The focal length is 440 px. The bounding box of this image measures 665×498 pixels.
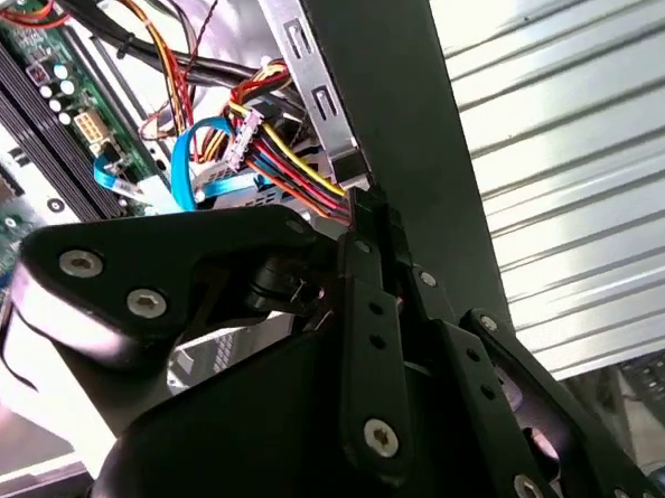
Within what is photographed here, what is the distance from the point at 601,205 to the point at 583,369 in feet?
0.664

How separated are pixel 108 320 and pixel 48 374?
0.052 ft

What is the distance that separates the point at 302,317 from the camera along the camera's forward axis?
0.114 meters

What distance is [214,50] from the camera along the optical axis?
0.291m

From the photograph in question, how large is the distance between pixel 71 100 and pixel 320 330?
284 millimetres

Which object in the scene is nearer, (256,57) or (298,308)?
(298,308)

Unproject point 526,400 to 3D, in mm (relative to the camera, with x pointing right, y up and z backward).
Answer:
(46, -36, -105)

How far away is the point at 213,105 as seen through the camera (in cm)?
29.5

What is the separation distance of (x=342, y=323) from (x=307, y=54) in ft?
0.320

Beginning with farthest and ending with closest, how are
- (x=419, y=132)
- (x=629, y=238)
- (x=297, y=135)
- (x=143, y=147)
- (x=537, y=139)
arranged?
(x=629, y=238) → (x=537, y=139) → (x=143, y=147) → (x=297, y=135) → (x=419, y=132)

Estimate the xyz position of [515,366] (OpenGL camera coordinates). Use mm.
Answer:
(45, -29, -108)

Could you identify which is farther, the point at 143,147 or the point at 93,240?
the point at 143,147

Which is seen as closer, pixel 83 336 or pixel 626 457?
pixel 83 336

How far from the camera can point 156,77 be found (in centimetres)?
29.7

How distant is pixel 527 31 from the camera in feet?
0.978

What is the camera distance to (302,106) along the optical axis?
0.249 meters

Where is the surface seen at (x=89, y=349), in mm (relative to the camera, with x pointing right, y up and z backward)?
(-37, -15, -68)

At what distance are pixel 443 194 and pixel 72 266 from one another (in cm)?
13.1

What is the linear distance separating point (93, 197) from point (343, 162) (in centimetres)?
23.7

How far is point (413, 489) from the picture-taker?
2.61 inches

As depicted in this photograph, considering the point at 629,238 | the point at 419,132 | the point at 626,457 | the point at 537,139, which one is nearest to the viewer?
the point at 626,457

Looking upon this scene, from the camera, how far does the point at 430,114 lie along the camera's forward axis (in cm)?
15.2

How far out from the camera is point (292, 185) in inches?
6.33
